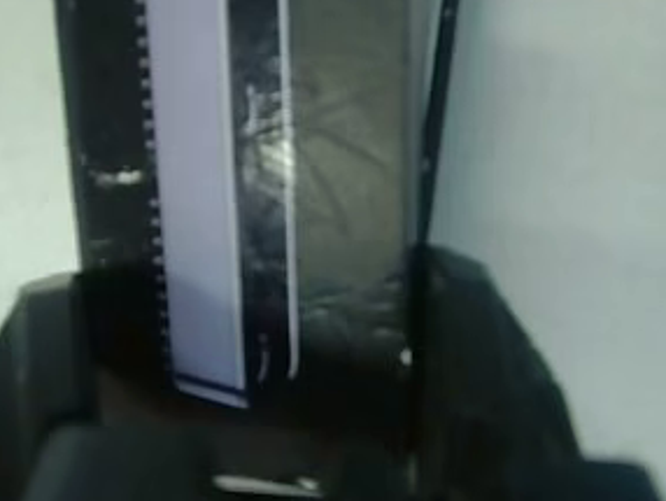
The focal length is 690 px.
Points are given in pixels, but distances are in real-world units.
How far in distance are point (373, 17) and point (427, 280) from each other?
0.04 metres

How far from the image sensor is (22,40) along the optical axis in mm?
167

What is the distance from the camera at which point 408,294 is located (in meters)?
0.10

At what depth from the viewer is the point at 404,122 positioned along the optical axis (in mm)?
96

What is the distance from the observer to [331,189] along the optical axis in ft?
0.32

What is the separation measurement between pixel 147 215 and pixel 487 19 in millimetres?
101

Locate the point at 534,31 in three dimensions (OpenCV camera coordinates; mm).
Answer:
(46, -50, 164)

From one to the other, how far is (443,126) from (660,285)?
0.06 metres

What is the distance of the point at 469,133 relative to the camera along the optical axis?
157mm

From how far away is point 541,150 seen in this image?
15.6 cm

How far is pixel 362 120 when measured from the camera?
0.10 m

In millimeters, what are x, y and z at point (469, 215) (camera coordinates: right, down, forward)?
(30, -7, 152)

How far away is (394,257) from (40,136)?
0.10m

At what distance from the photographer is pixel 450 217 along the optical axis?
15.1 centimetres

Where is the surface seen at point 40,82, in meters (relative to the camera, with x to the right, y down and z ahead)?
(-0.069, -0.039, 0.164)

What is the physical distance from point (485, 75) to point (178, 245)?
91 mm

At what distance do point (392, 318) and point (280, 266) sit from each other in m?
0.02

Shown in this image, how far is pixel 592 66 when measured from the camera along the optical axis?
16.2cm
